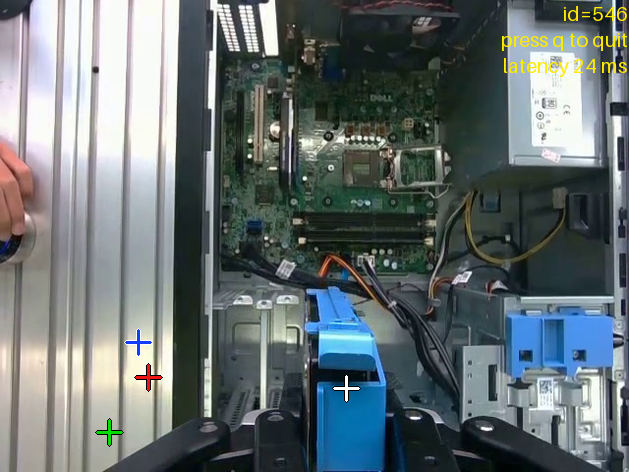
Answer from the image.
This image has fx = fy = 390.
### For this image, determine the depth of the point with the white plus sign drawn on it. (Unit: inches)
~4.4 inches.

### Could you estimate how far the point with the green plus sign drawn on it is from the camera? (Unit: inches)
~17.4 inches.

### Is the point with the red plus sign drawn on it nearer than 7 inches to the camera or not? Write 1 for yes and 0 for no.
0

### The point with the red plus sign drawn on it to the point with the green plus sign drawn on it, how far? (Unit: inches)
~3.0 inches.

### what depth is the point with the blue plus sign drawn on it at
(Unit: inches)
~17.6 inches.

